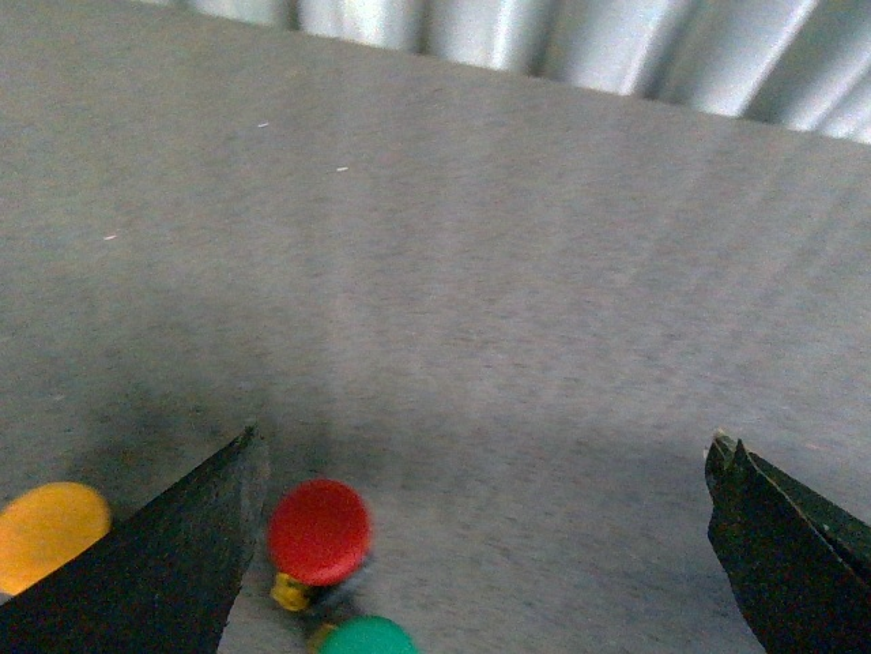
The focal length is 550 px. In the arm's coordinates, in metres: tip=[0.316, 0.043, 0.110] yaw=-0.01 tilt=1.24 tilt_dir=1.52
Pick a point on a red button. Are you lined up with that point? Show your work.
Red button: at (317, 530)
Where the gripper would land if lowered vertically: (398, 628)
Error right in the picture: about -0.034 m
Error up in the picture: about 0.024 m
Picture right, in the arm's axes = (cos(yaw), sin(yaw)) = (cos(-0.01), sin(-0.01)) = (1.000, -0.010)
Picture up, in the arm's axes = (-sin(yaw), cos(yaw)) = (0.010, 1.000)
Move = error right * picture right + error up * picture up = -0.034 * (1.000, -0.010) + 0.024 * (0.010, 1.000) = (-0.034, 0.024) m
Target = tip + move = (0.316, 0.043) + (-0.034, 0.024) = (0.282, 0.067) m
Length of the move = sqrt((-0.034)^2 + 0.024^2) = 0.042 m
Lined up (within 0.02 m)? 0.042 >= 0.02, so no
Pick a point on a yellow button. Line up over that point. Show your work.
Yellow button: at (51, 530)
Where the gripper would land if lowered vertically: (398, 628)
Error right in the picture: about -0.124 m
Error up in the picture: about 0.019 m
Picture right, in the arm's axes = (cos(yaw), sin(yaw)) = (cos(-0.01), sin(-0.01)) = (1.000, -0.010)
Picture up, in the arm's axes = (-sin(yaw), cos(yaw)) = (0.010, 1.000)
Move = error right * picture right + error up * picture up = -0.124 * (1.000, -0.010) + 0.019 * (0.010, 1.000) = (-0.124, 0.020) m
Target = tip + move = (0.316, 0.043) + (-0.124, 0.020) = (0.192, 0.063) m
Length of the move = sqrt((-0.124)^2 + 0.020^2) = 0.126 m
Already lined up (within 0.02 m)? 0.126 >= 0.02, so no
